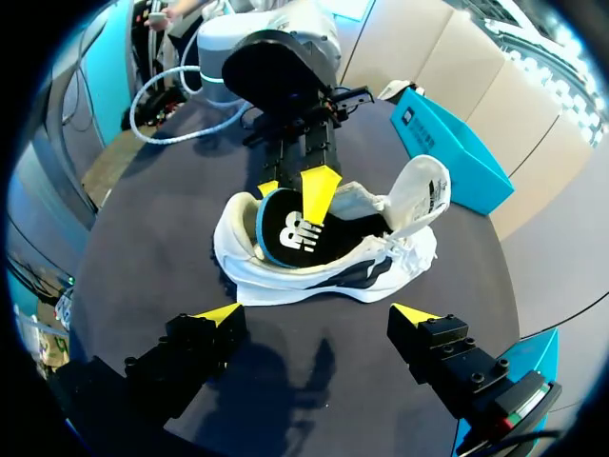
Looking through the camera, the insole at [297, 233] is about 14.4 centimeters away.
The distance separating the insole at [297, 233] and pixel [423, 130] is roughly 47.4 centimeters.
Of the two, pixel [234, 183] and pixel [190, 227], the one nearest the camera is pixel [190, 227].
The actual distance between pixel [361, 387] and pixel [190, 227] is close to 29.8 centimeters.
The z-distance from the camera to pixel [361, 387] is 18.5 centimeters.
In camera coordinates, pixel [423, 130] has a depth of 41.3 centimeters.
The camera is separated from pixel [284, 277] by 15.4 centimeters.
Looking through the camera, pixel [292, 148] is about 17.9 centimeters away.
